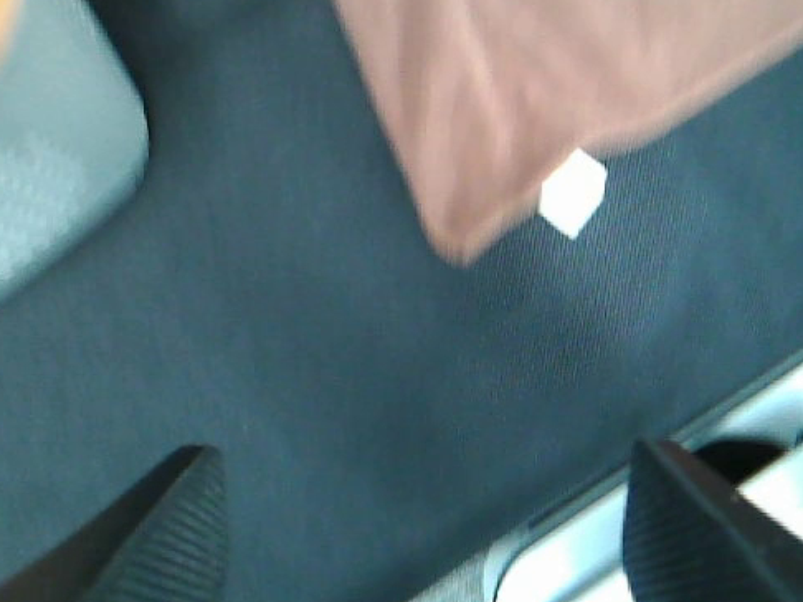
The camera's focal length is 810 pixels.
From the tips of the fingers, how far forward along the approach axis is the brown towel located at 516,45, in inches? 12.4 in from the fingertips.
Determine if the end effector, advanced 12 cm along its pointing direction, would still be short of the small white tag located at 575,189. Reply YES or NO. YES
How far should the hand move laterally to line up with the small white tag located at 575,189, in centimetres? 7.7 cm right, approximately.
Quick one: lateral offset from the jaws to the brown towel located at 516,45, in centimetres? Roughly 5.0 cm right for the brown towel located at 516,45.
